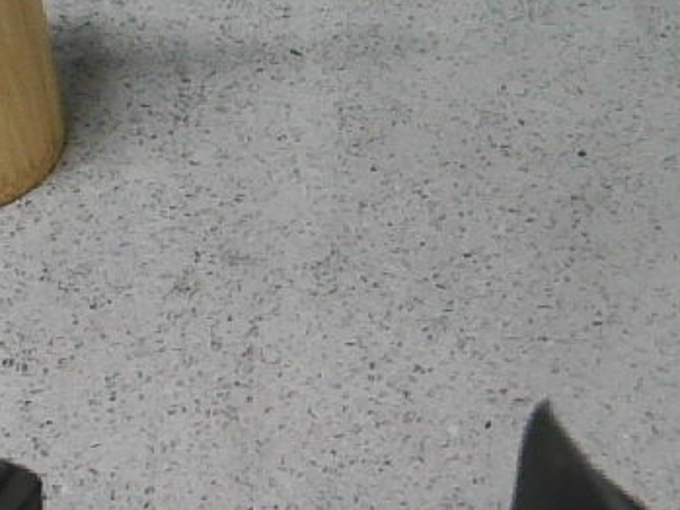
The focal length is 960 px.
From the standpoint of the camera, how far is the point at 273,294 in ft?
1.103

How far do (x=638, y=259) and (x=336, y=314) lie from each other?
0.112m

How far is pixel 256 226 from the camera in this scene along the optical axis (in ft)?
1.163

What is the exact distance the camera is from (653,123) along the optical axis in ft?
1.324

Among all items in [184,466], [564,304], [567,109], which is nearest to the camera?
[184,466]

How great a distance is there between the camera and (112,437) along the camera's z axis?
0.975 ft

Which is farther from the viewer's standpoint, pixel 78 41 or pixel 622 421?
pixel 78 41

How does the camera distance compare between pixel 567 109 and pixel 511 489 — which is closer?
pixel 511 489

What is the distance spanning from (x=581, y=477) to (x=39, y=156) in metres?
0.289

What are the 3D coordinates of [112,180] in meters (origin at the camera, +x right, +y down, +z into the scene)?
(-0.088, -0.029, 0.363)

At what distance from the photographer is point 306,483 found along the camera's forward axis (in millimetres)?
293

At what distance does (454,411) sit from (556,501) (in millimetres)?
214

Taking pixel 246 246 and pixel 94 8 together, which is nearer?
pixel 246 246

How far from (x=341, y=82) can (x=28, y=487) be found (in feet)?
1.047

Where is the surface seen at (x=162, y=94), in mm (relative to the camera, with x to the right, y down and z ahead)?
(-74, -67, 395)

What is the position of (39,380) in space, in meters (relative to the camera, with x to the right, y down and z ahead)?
(-0.098, 0.041, 0.307)

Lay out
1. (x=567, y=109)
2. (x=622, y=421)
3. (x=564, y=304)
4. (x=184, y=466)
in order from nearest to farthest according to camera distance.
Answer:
(x=184, y=466) → (x=622, y=421) → (x=564, y=304) → (x=567, y=109)

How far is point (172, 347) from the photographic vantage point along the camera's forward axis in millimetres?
319

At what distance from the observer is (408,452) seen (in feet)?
0.994

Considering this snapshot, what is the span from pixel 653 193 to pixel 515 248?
63 mm

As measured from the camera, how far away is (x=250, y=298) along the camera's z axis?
0.334 m

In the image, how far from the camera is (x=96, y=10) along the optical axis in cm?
42.5

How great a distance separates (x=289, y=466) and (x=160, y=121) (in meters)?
0.160
